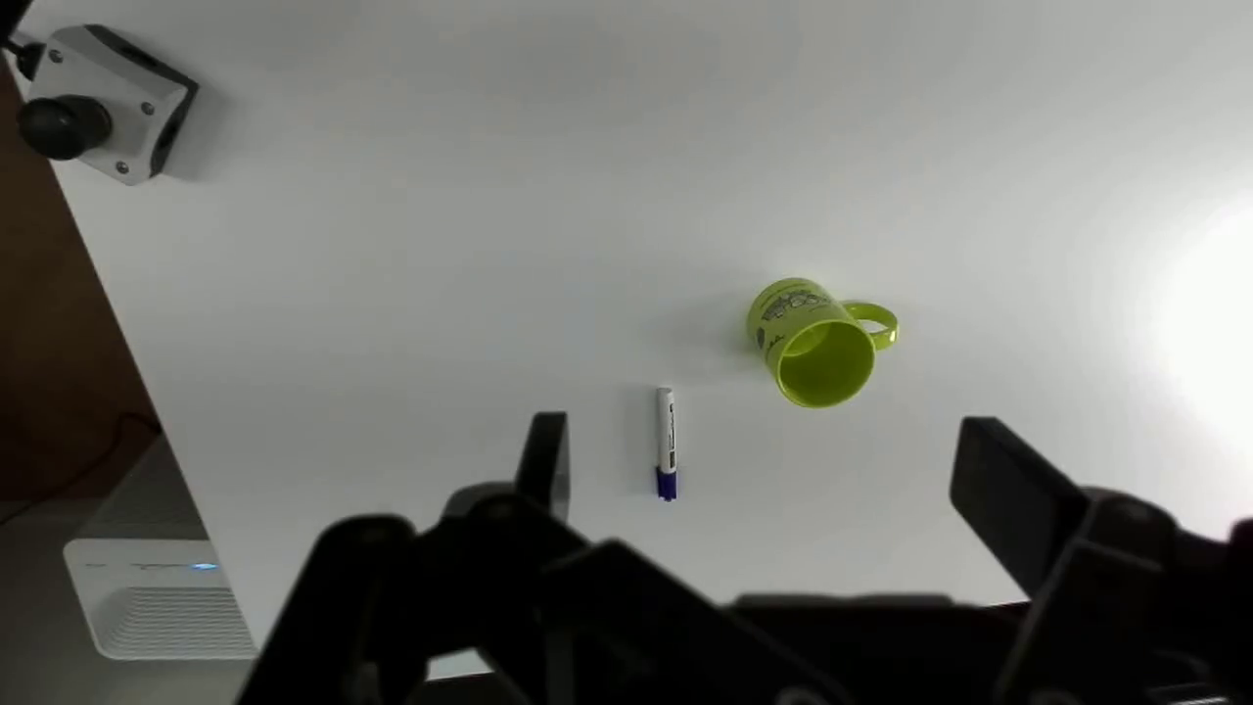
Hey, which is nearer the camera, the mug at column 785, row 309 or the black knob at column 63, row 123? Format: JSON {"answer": "black knob"}
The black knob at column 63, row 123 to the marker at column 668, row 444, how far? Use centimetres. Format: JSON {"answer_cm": 53.6}
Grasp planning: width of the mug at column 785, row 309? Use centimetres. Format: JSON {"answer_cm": 11.7}
